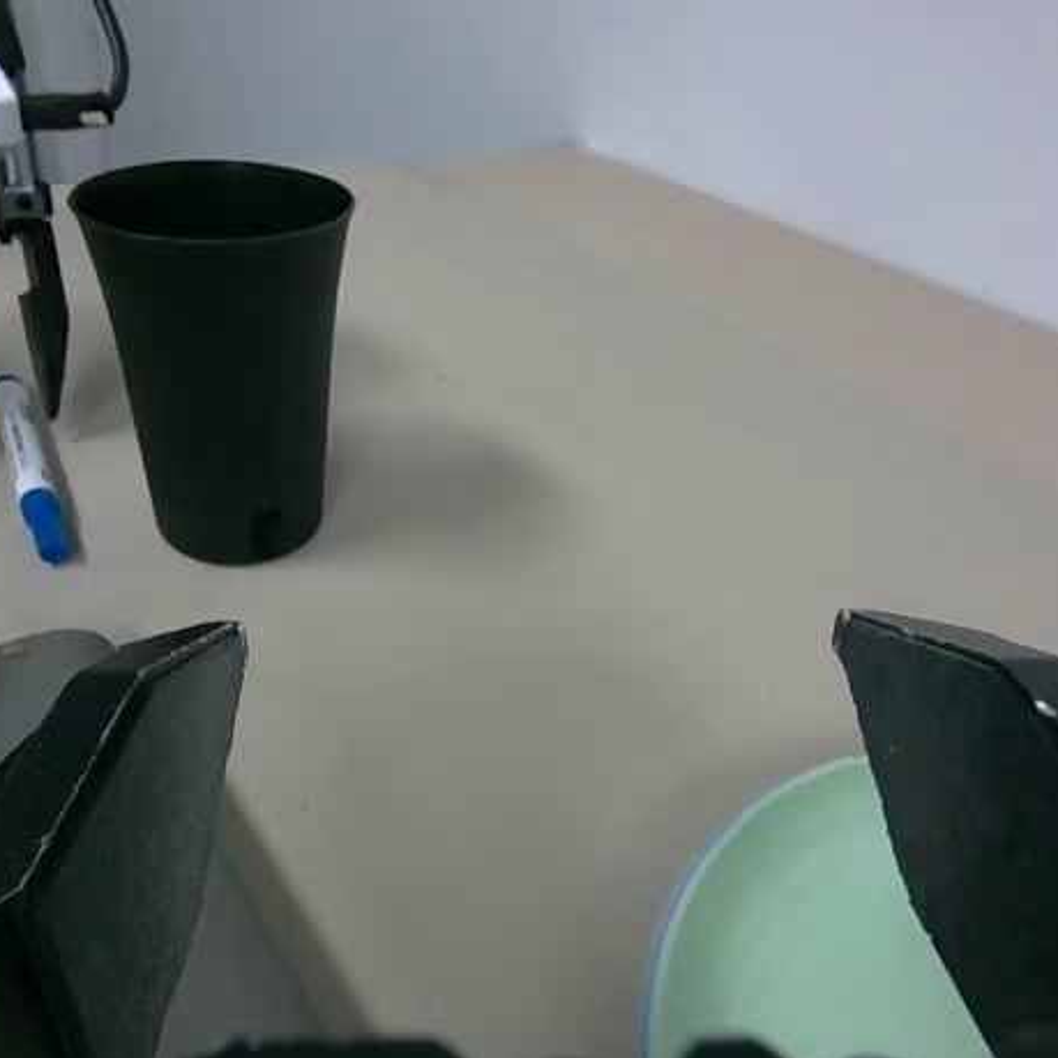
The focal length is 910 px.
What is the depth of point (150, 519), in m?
0.317
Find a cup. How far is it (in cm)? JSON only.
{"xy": [217, 346], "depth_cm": 24.5}
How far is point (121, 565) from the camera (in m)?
0.296
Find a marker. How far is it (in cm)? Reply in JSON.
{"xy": [26, 473], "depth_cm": 31.2}
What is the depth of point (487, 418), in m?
0.397
